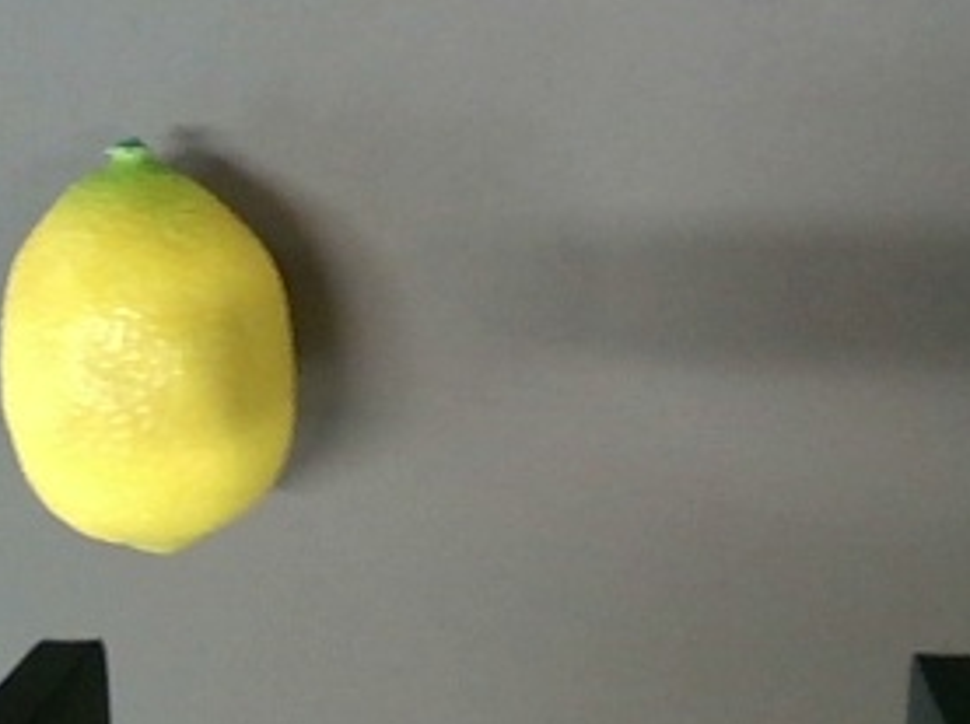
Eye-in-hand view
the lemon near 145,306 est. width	7.4 cm
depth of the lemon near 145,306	28.1 cm
